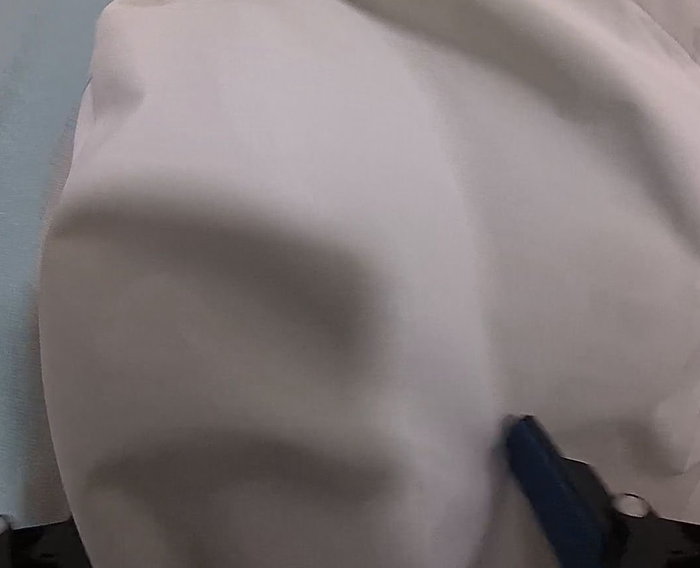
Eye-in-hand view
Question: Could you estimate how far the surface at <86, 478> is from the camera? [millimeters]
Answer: 60 mm

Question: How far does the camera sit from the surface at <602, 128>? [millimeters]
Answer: 121 mm

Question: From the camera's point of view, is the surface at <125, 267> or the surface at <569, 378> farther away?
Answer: the surface at <569, 378>

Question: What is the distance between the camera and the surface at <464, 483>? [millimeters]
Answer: 93 mm

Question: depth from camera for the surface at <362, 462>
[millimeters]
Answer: 80 mm

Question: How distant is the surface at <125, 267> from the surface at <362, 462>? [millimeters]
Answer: 64 mm

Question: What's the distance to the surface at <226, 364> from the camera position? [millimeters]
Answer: 76 mm

